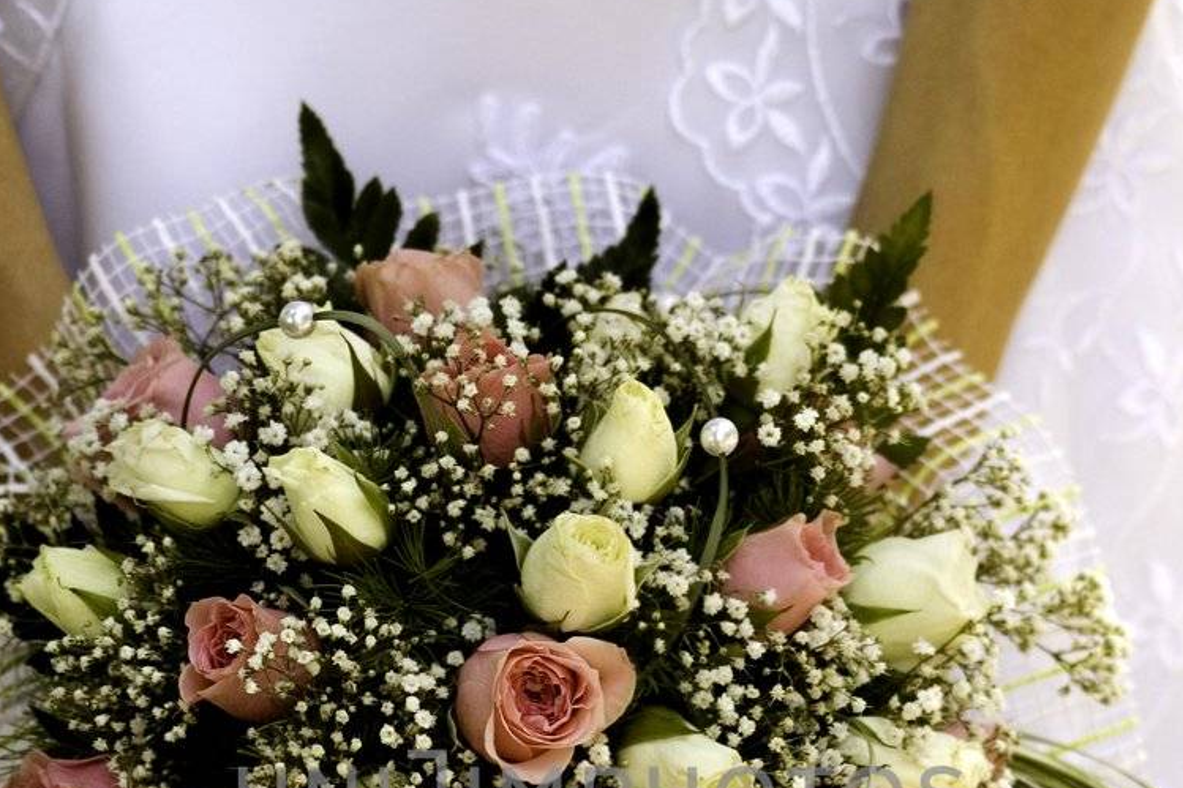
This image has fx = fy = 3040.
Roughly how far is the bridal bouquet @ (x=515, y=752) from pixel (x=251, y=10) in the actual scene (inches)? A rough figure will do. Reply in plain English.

Looks like 10 inches.

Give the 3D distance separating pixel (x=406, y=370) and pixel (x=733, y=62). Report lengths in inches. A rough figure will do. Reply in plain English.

Around 7 inches, point to point.

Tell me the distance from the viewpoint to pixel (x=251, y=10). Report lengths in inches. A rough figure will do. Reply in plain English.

31 inches from the camera.

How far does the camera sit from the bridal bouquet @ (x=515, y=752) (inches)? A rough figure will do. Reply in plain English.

Roughly 25 inches.

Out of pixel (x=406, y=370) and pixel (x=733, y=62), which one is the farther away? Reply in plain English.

I think pixel (x=733, y=62).

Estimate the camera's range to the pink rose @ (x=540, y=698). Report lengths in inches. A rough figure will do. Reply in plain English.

Roughly 25 inches from the viewpoint.

